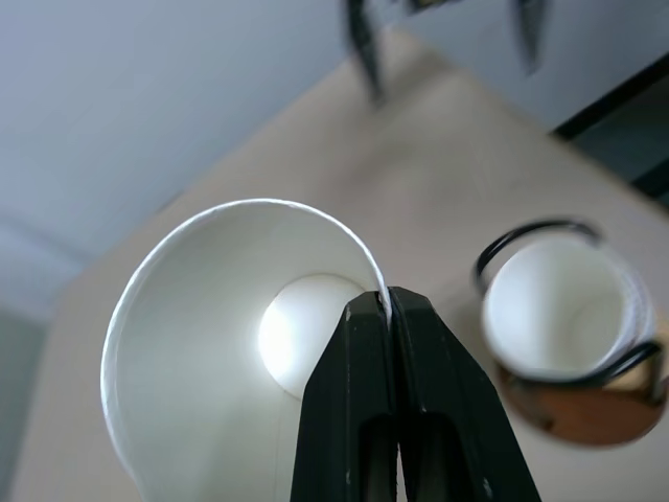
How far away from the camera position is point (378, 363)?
6.8 cm

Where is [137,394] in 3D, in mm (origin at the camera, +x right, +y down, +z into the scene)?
(-47, 34, 98)

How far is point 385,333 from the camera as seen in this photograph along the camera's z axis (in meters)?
0.08

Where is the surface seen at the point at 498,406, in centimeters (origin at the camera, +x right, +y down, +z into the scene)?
(2.5, 2.4, 6.3)

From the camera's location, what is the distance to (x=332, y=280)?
15.3cm

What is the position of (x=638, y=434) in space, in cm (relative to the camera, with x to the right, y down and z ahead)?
(16.9, 10.1, 22.6)

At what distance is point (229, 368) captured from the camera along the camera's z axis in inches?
5.63

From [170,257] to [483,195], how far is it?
314 mm

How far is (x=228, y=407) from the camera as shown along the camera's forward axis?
13.2 centimetres

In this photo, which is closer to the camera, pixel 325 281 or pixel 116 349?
pixel 116 349

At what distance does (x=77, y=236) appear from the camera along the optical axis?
2.655ft

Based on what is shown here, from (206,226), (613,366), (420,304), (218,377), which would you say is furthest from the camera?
(613,366)

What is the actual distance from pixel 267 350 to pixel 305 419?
0.10 meters

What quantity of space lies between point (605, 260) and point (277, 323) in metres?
0.16

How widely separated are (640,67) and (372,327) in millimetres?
1219

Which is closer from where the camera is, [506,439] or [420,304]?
[506,439]

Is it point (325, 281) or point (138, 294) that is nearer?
point (138, 294)

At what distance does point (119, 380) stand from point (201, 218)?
4.2cm

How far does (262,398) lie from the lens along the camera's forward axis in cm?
14.6

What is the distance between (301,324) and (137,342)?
0.216 ft

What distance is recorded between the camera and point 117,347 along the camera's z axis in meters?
0.10

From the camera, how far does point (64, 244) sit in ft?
2.65

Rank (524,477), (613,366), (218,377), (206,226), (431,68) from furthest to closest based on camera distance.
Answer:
(431,68) → (613,366) → (218,377) → (206,226) → (524,477)
